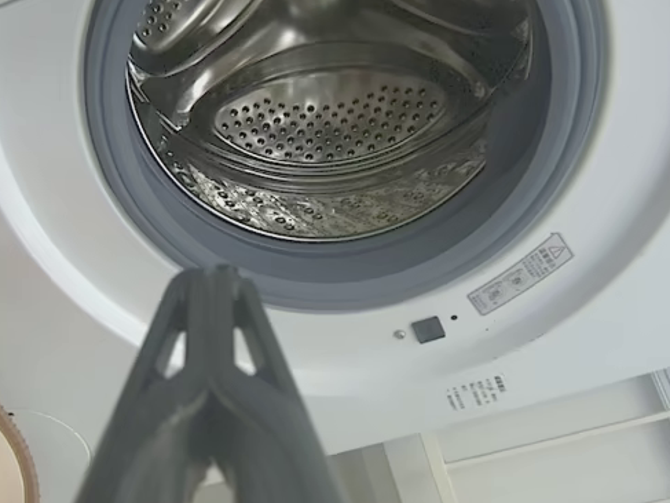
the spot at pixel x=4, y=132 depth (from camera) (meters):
0.46
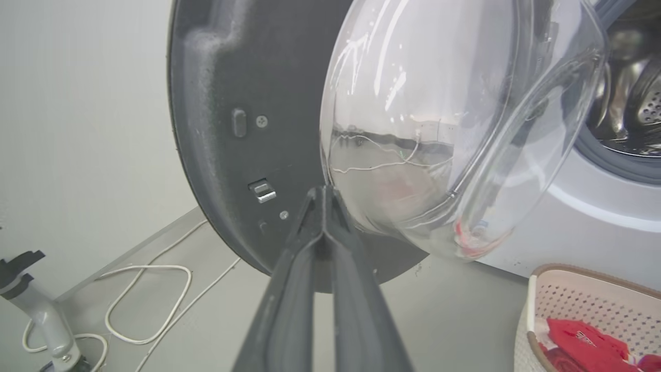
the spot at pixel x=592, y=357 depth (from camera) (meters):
0.38
